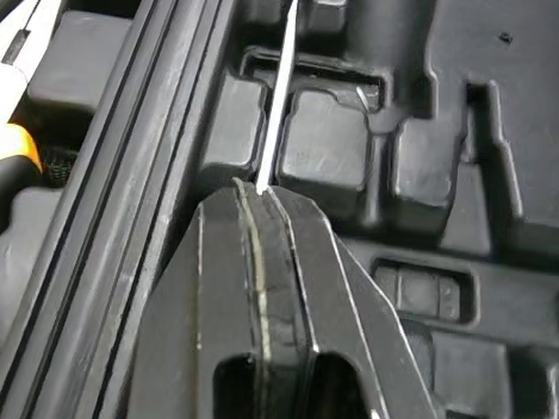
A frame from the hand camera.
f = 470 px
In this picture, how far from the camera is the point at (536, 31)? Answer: about 14.9 centimeters
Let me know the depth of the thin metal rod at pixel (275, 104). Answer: about 13.1 centimeters
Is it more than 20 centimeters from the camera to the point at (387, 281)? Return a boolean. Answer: false
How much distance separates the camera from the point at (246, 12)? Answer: about 14.3 centimeters
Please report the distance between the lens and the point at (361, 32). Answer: about 15.5 centimeters
